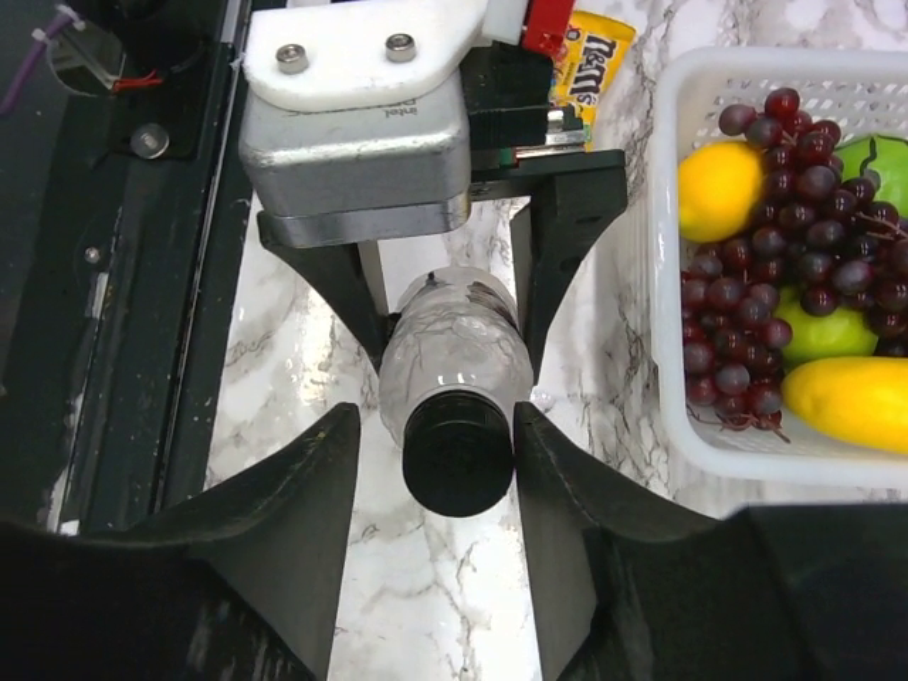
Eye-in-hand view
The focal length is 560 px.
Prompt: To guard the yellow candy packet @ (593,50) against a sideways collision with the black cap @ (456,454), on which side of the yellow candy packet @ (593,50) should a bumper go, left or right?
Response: Left

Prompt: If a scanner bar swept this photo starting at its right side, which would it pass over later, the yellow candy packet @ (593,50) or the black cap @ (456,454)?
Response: The black cap

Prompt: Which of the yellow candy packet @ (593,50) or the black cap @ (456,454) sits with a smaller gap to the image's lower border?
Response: The black cap

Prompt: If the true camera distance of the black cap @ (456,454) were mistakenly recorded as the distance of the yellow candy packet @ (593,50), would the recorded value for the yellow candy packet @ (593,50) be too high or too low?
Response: Too low

